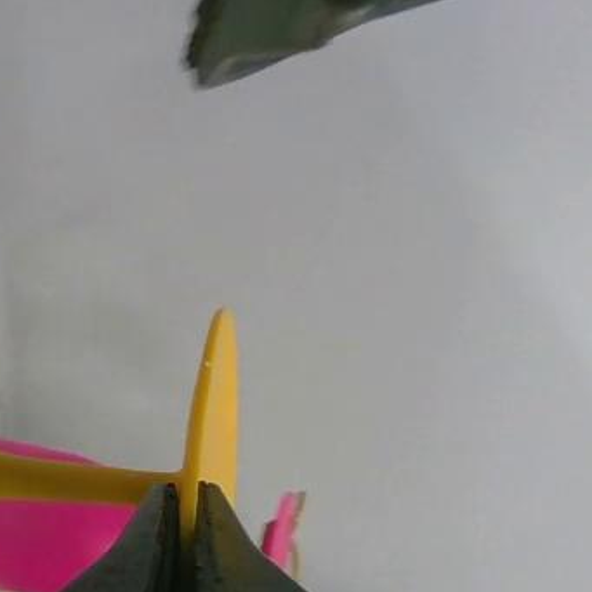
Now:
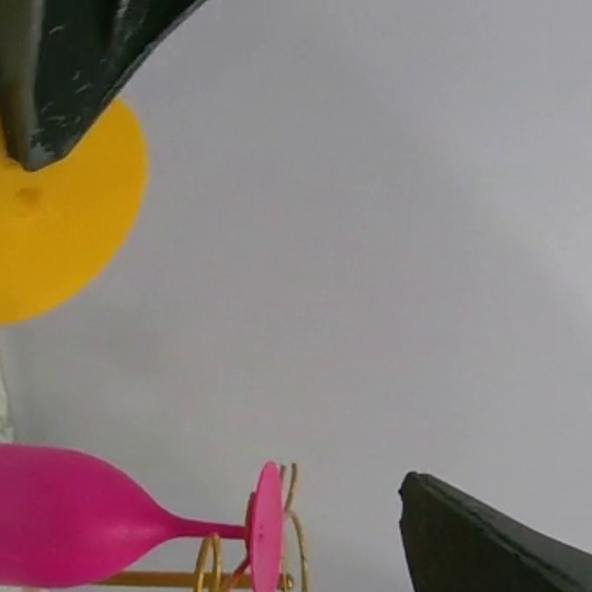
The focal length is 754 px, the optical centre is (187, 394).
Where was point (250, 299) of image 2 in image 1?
[260, 311]
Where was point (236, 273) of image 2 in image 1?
[249, 283]
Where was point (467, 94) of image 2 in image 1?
[505, 134]
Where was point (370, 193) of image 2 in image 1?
[395, 220]
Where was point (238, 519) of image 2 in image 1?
hidden
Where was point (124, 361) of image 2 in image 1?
[122, 358]
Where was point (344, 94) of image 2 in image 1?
[382, 117]
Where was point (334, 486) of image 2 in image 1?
[320, 507]
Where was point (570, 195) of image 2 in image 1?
out of view
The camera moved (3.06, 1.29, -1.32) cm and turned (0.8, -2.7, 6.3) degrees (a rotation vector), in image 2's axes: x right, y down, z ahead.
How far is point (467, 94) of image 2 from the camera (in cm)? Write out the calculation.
Same point in image 1: (505, 134)
Lens distortion: small
Without the rotation = (505, 134) rotated by (-0.8, 2.7, -6.3) degrees = (515, 105)
Shift in x = 515 - 467 = 48 px
Pixels from centre = 515 - 187 = 328 px
Depth = (focal length * move right - pixels from centre * move ahead) / shift = (754 * 3.06 - 328 * (-1.32)) / 48 = (2307.24 - (-432.96)) / 48 = 2740.2 / 48 = 57.1 cm
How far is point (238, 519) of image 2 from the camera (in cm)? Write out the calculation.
Same point in image 1: hidden, so can't triangulate
Estimated depth ~ 76.5 cm
